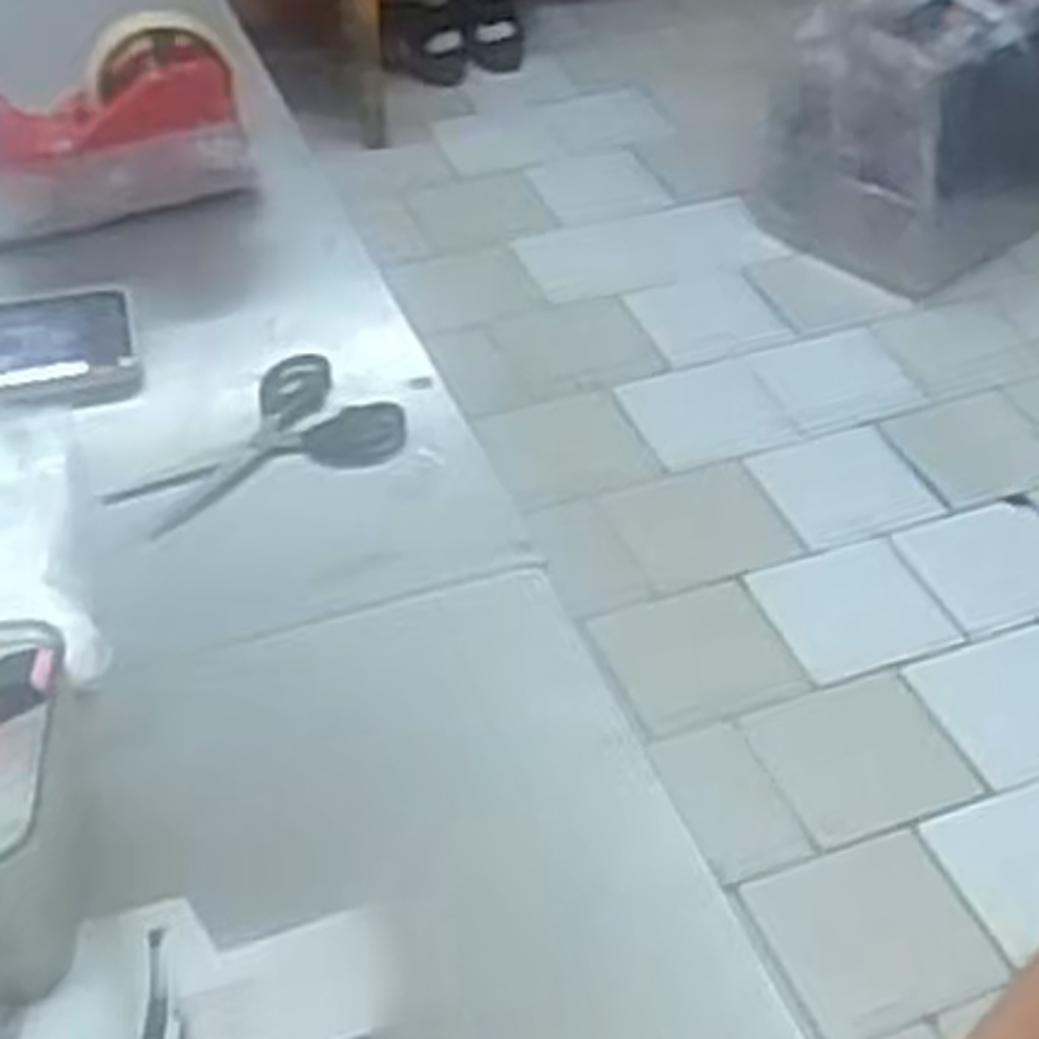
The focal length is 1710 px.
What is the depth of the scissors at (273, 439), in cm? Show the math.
Opposite edges: (144, 529), (406, 443)
Physical size across the view ~ 14.0 cm
Apparent size = sqrt((406 - 144)**2 + (529 - 443)**2) = 276 px
Distance from the camera = focal length * physical size / apparent size = 1710 * 14.0 / 276 = 86.7 cm
